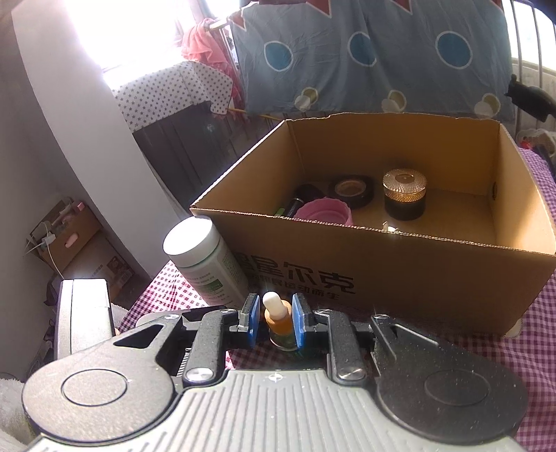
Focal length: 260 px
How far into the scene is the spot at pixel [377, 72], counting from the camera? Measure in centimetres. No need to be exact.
around 110 centimetres
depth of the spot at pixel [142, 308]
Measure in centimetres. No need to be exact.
around 30 centimetres
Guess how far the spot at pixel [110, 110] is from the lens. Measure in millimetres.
around 703 millimetres
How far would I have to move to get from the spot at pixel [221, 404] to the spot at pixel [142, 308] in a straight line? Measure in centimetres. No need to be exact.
around 31 centimetres
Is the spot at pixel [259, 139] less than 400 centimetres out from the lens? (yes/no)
yes
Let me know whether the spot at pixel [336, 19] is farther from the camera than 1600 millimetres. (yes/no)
no
